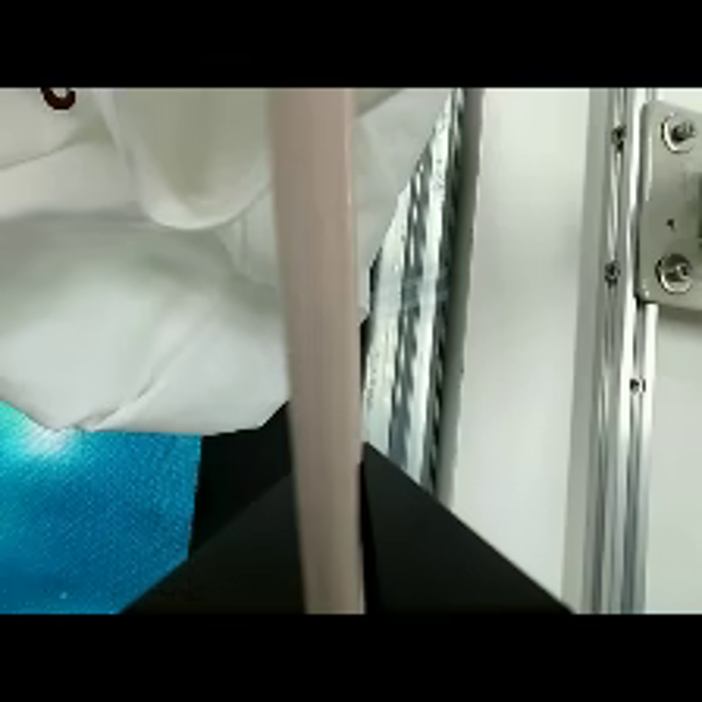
Question: Compute the depth of point x=415, y=468 in camera coordinates. Use centimeters. Digits only.
Answer: 33.2

Question: What is the depth value of point x=70, y=474 in centimeters? Digits only.
Answer: 29.2

Question: Could you estimate how far point x=575, y=387 is from the camera in centimeters? Digits only.
Answer: 35.8

